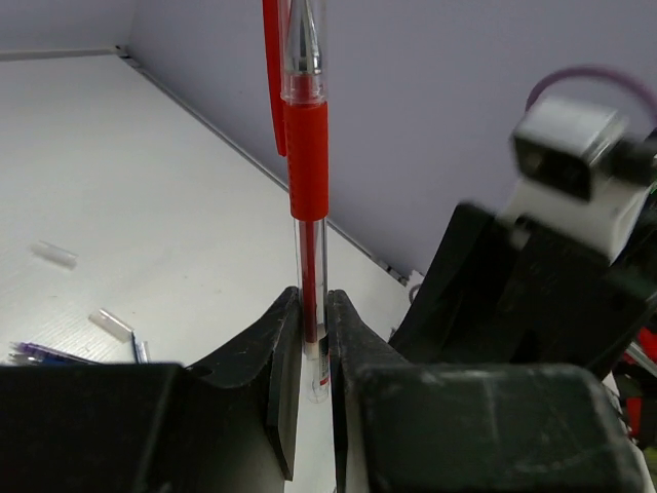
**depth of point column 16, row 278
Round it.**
15 in.

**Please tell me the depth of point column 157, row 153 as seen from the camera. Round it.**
25 in.

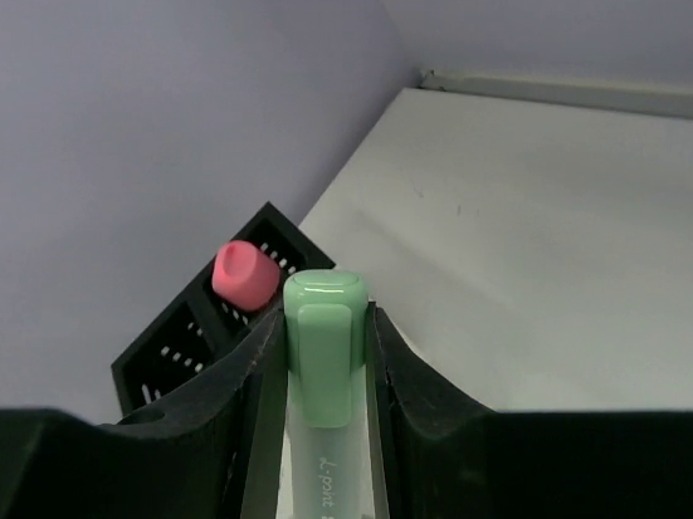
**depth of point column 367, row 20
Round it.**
22 in.

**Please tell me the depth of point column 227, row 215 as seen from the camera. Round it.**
21 in.

